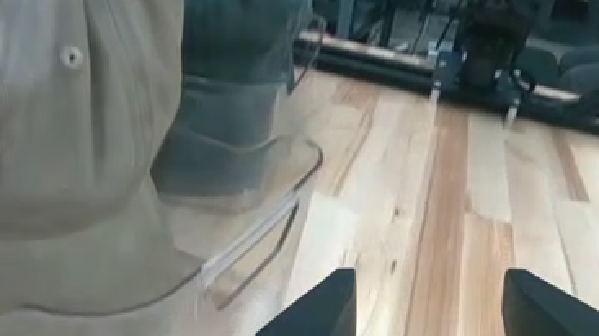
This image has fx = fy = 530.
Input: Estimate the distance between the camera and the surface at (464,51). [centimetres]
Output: 69.5 cm
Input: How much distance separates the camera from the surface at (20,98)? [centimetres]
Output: 22.1 cm
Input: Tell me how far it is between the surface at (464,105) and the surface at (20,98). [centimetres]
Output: 60.8 cm
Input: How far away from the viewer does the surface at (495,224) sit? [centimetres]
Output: 45.2 cm
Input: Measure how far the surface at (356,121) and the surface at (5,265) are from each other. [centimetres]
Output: 41.9 cm
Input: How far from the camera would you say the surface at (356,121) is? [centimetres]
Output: 62.1 cm
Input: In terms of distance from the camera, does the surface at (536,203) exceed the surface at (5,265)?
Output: Yes
